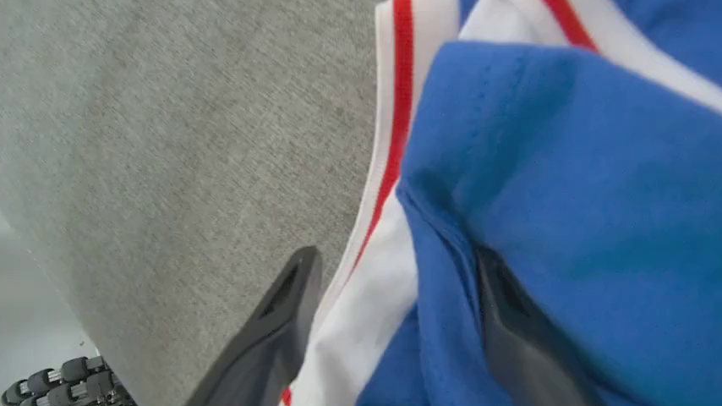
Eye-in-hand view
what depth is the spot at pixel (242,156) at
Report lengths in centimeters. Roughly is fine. approximately 14 cm
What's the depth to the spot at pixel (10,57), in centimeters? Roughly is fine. approximately 19 cm
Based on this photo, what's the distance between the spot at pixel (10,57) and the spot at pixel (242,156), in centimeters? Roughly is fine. approximately 14 cm
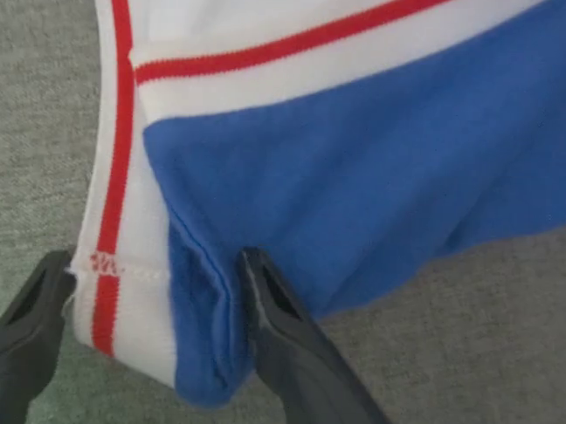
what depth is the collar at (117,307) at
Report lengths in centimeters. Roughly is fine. approximately 9 cm
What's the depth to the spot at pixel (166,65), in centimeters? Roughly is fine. approximately 10 cm
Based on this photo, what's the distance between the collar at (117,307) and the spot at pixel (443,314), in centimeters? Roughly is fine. approximately 8 cm
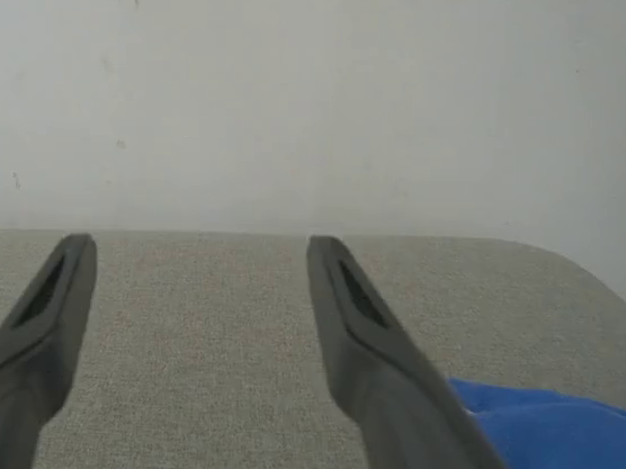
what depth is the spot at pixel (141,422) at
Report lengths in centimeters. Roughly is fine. approximately 29 cm
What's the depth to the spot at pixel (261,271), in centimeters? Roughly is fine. approximately 44 cm
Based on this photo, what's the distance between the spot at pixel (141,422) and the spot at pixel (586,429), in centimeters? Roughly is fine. approximately 21 cm
